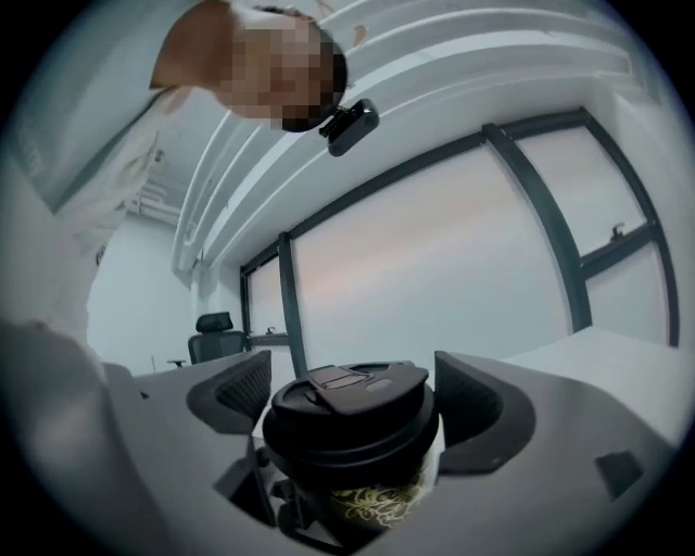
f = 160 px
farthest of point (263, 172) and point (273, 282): point (273, 282)
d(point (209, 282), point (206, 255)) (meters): 0.4
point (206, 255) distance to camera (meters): 1.8
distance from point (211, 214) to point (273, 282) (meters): 0.9
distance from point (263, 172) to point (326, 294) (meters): 1.0
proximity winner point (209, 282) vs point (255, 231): point (255, 231)
